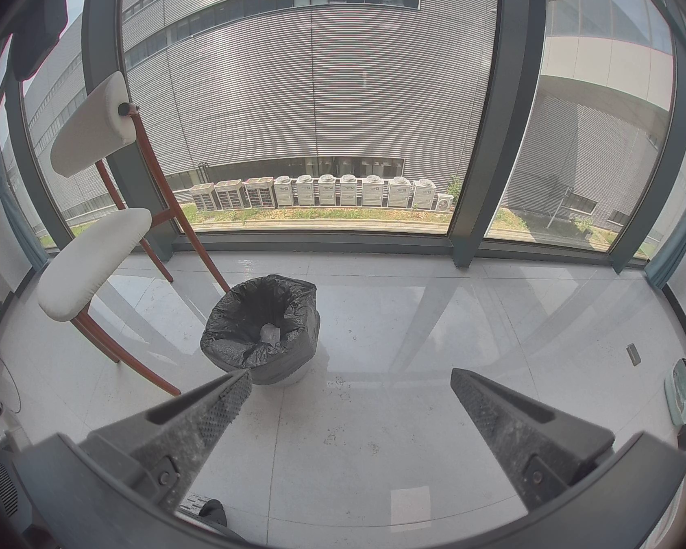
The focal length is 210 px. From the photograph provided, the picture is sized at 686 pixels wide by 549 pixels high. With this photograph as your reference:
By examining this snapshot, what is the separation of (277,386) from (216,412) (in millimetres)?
579

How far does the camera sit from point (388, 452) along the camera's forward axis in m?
0.43

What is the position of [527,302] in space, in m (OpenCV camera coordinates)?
(0.796, 0.124, 0.725)

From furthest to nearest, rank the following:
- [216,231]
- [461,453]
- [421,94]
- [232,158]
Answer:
1. [216,231]
2. [232,158]
3. [421,94]
4. [461,453]

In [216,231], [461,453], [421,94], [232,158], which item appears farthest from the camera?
[216,231]

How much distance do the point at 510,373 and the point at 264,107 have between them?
1.24 meters

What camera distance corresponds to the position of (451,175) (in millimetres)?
745

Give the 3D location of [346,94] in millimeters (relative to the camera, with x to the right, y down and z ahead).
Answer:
(6, -605, 576)

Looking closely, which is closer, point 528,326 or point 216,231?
point 528,326

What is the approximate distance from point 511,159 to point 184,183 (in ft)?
4.37

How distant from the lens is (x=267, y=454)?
0.43 metres

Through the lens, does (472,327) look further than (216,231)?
No

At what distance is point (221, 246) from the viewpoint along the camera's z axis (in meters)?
0.95

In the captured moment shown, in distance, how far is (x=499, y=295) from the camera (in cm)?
76.1

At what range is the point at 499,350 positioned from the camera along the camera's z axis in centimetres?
59.7

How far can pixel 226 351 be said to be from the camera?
384mm

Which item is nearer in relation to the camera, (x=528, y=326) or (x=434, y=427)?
(x=434, y=427)

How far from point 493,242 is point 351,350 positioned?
0.89 meters

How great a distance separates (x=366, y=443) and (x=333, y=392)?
0.542 ft

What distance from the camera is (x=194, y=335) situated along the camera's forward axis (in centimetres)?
66.1

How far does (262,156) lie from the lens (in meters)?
0.74

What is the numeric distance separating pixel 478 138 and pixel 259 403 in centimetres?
114.3

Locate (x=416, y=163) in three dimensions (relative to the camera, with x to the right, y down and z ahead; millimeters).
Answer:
(281, -430, 731)
